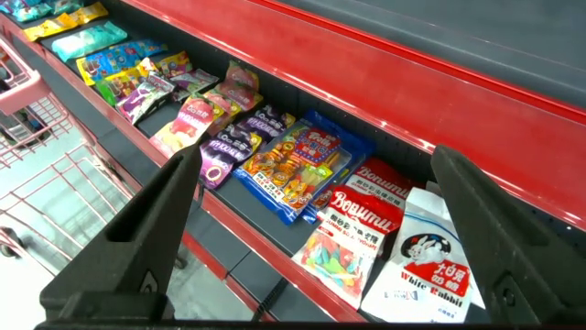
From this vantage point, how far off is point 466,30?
Estimated at 15.5 cm.

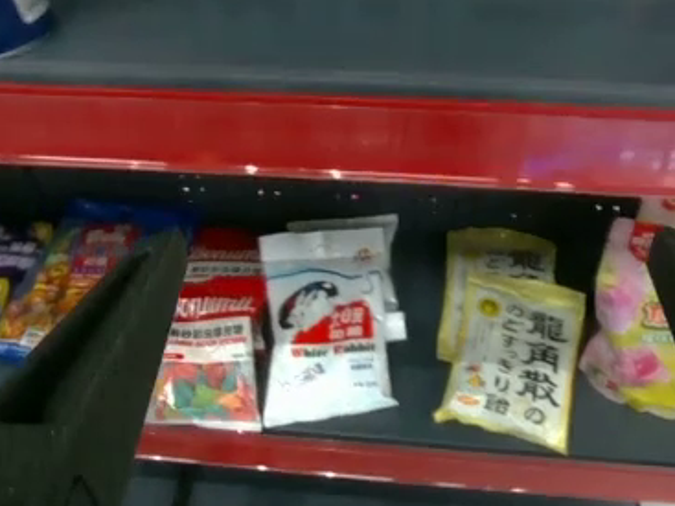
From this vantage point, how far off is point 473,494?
Estimated at 94.6 cm.

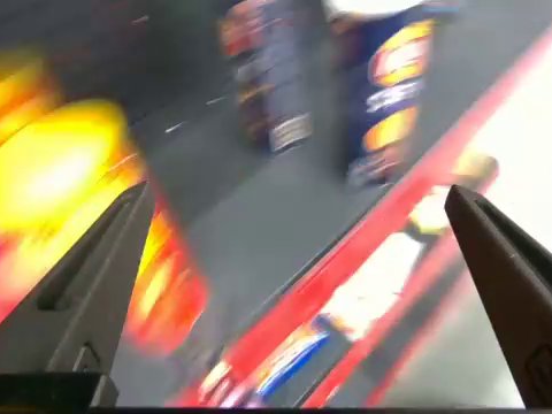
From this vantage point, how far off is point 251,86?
Estimated at 44.0 cm.

